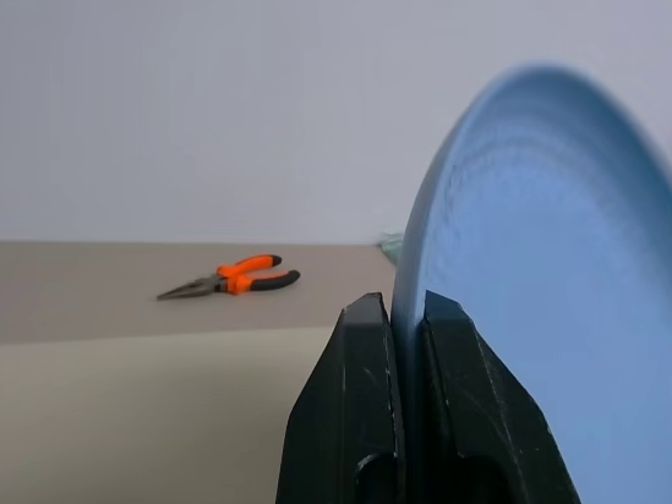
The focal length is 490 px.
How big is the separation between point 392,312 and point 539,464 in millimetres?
34

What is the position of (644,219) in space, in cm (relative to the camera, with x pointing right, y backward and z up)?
(13.1, -19.9, 1.4)

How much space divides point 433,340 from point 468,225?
64 mm

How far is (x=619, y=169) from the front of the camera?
0.190 meters

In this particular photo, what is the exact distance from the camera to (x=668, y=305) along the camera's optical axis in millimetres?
203

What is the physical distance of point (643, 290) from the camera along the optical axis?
197mm

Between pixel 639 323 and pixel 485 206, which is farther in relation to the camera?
pixel 639 323

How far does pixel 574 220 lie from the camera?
17.2 cm

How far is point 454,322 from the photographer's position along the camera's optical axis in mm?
76

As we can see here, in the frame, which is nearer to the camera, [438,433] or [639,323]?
[438,433]

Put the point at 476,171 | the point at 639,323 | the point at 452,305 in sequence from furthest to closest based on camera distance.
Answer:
the point at 639,323
the point at 476,171
the point at 452,305

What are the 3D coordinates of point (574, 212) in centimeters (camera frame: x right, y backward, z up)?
(8.7, -17.3, 1.5)

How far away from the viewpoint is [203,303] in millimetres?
482

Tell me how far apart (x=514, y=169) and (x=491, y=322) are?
52 millimetres

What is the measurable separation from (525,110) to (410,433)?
4.75 inches

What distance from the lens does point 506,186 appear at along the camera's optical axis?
14.5 cm

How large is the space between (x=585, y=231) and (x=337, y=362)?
143 millimetres

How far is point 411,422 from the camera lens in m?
0.071

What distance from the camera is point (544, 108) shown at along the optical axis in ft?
0.525

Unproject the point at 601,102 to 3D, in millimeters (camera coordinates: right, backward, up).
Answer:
(96, -172, 54)

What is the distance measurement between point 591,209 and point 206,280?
16.03 inches

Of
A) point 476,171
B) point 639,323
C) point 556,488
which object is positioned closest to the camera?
point 556,488

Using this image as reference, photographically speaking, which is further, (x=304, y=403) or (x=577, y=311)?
(x=577, y=311)
